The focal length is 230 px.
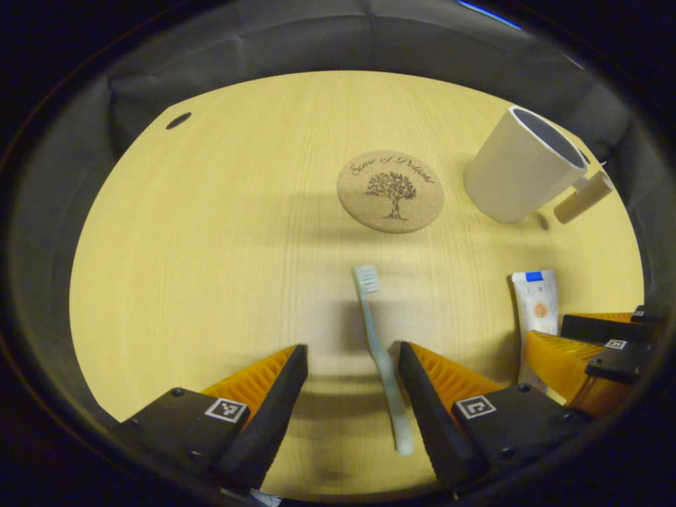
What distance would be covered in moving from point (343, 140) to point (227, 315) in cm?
20.7

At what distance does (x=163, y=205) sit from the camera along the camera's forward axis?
18.9 cm

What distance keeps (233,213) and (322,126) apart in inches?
5.61

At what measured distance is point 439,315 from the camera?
0.457ft

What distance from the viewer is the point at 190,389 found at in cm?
12.5

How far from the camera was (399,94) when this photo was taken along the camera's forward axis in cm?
23.4

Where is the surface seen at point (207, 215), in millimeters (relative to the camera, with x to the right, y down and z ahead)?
(-121, -39, 178)

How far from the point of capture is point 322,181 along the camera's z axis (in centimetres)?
18.1

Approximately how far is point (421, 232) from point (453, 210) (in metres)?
0.040

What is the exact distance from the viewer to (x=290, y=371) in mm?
102

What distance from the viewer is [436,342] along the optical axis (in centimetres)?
13.3

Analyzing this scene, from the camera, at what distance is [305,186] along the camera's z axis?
180 millimetres

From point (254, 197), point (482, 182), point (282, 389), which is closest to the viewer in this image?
point (282, 389)

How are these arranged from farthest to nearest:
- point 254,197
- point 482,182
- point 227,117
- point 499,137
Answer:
point 227,117 > point 254,197 > point 482,182 > point 499,137

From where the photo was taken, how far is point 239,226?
0.562ft

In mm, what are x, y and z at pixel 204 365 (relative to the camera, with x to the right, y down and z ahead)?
(-109, 100, 134)

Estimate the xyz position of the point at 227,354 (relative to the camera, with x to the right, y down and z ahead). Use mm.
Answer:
(-85, 86, 137)

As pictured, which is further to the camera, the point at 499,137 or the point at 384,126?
the point at 384,126

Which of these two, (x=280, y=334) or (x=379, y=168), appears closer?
(x=280, y=334)

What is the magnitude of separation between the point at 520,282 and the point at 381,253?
121mm

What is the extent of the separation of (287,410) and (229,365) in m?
0.075

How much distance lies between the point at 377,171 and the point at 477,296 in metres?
0.143

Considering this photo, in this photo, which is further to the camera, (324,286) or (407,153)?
(407,153)
